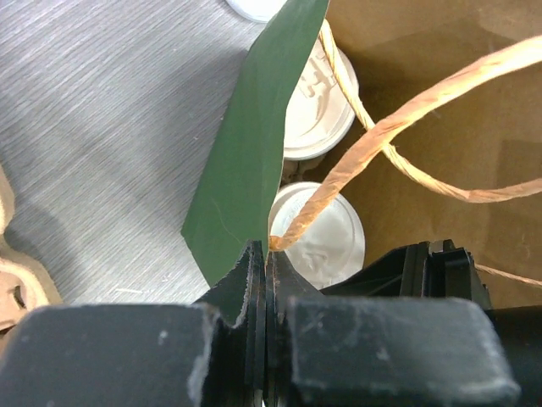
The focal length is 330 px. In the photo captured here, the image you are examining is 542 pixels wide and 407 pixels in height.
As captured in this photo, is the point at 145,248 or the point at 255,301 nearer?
the point at 255,301

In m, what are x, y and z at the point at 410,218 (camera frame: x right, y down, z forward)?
(0.096, 0.009, 0.231)

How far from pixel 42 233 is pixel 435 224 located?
1.069 ft

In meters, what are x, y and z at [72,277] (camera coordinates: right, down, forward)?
(-0.191, 0.069, 0.315)

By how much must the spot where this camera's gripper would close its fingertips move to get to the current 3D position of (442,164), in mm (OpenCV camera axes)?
(115, -45, 66)

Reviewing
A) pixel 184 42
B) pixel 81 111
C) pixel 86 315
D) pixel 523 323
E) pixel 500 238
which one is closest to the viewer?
pixel 86 315

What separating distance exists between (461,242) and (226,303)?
0.17m

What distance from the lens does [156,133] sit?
12.77 inches

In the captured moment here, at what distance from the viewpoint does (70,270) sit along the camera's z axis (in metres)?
0.31

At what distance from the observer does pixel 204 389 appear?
0.03 meters

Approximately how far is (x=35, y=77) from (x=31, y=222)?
0.13 m

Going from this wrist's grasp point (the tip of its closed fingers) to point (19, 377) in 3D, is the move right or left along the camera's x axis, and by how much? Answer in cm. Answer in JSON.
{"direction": "left", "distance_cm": 1.9}

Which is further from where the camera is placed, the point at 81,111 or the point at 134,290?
the point at 134,290

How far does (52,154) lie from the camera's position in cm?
29.3

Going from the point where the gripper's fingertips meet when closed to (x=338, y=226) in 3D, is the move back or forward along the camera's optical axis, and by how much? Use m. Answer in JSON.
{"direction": "forward", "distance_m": 0.089}

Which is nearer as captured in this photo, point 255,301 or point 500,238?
point 255,301

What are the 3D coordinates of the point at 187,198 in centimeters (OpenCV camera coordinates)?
(-8.8, -0.7, 34.7)

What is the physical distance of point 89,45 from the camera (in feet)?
0.95

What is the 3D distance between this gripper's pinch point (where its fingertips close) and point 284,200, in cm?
8.8

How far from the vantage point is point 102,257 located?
1.058ft

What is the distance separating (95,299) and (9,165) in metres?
0.14

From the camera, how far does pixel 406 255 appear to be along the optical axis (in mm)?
164

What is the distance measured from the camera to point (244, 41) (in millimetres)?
344

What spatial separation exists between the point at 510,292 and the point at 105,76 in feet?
1.13

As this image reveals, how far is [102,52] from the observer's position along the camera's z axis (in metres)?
0.29

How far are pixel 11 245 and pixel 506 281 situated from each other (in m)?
0.37

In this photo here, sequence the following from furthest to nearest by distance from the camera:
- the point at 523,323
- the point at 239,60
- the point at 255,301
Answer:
the point at 239,60
the point at 523,323
the point at 255,301
